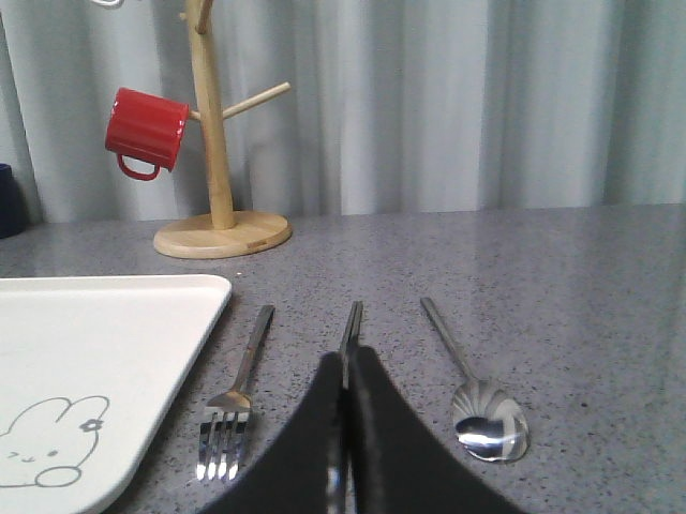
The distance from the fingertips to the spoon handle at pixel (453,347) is 0.240 m.
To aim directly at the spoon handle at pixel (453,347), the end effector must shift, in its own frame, down.
